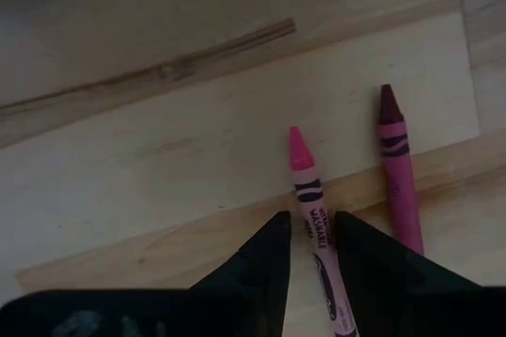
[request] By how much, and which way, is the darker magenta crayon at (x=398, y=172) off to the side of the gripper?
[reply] My estimate is 25 mm right.
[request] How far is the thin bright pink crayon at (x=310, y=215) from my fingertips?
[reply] Something like 10 mm.
